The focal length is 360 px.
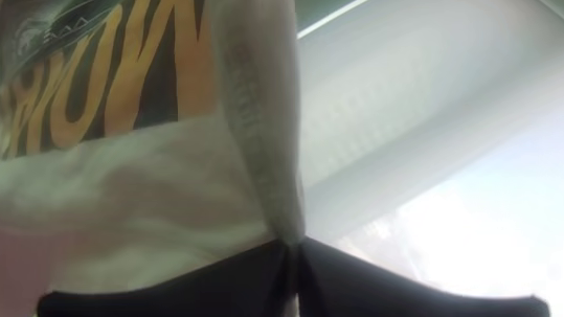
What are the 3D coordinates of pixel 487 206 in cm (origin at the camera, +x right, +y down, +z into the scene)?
(43.9, 10.6, 67.9)

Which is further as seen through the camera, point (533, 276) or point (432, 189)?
point (432, 189)

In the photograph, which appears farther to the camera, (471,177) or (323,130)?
(323,130)

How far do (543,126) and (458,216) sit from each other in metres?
0.303

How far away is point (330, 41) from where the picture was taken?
42.86 inches

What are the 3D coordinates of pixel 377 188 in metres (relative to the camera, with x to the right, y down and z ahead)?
(0.222, 0.071, 0.819)

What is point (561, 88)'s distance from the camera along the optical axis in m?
0.674

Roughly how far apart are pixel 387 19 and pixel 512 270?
798 mm

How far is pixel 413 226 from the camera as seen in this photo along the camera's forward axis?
0.740m

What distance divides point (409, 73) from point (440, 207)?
0.380 m

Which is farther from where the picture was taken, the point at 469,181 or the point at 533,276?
the point at 469,181

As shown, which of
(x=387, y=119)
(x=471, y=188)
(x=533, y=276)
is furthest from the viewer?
(x=387, y=119)

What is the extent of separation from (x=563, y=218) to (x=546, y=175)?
0.346 feet

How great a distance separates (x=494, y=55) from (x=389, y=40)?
313 millimetres

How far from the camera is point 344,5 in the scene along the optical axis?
1.129 meters

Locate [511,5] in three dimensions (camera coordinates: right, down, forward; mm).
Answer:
(665, -446, 823)

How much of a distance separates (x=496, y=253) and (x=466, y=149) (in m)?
0.254

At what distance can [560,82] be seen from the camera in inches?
26.80

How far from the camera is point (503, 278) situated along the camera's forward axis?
1.957ft

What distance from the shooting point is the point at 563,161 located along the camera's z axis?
62.1 centimetres

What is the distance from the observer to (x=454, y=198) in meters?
0.722

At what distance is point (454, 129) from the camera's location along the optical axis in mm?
786

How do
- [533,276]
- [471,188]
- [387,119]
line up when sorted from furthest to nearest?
1. [387,119]
2. [471,188]
3. [533,276]
